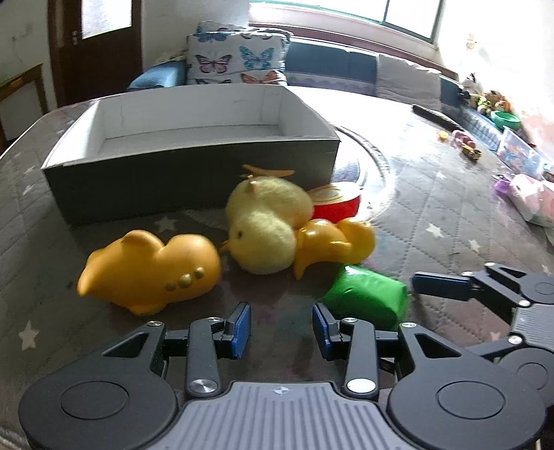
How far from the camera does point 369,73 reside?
5.850 ft

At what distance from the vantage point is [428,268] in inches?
9.16

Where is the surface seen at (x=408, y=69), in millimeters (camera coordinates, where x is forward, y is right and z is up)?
(1699, 1019, 1246)

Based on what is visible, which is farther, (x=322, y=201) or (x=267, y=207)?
(x=322, y=201)

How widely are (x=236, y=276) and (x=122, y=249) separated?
89mm

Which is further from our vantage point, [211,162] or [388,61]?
[388,61]

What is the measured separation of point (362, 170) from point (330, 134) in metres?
0.116

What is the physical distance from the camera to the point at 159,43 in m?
1.545

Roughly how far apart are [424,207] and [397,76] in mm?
1989

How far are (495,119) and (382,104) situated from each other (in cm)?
182.8

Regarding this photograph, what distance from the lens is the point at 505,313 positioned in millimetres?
123

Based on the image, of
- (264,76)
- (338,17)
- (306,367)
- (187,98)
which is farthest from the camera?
(338,17)

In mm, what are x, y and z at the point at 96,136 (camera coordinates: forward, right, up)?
(301, -250, 127)

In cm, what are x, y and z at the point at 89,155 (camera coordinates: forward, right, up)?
(28.0, -24.2, 9.5)

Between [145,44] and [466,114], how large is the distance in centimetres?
268.9

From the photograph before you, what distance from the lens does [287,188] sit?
0.680ft

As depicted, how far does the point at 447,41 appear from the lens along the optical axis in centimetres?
198.2

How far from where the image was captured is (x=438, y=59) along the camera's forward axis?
2196 mm

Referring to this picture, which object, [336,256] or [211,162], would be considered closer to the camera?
[336,256]

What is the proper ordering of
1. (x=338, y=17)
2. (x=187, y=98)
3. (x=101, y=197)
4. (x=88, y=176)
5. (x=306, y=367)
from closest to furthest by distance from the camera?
(x=306, y=367) → (x=88, y=176) → (x=101, y=197) → (x=187, y=98) → (x=338, y=17)

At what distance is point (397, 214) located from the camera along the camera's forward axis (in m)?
0.285

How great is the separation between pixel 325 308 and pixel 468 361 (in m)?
0.082

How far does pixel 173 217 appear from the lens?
0.245 meters
